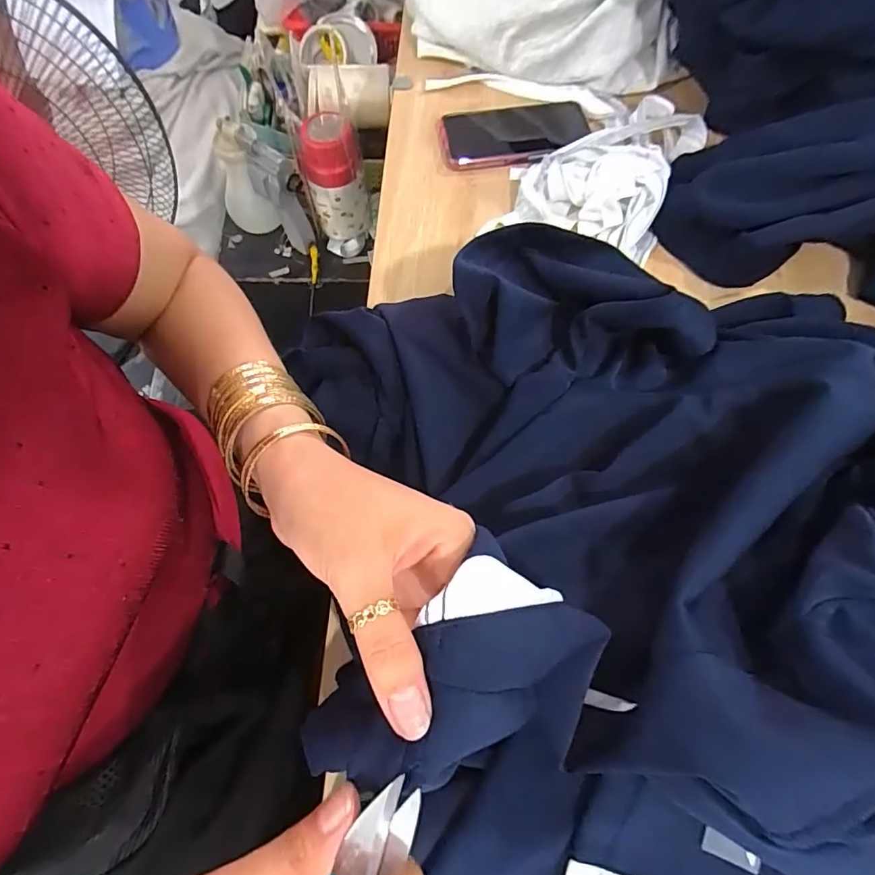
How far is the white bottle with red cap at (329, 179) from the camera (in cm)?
86.0
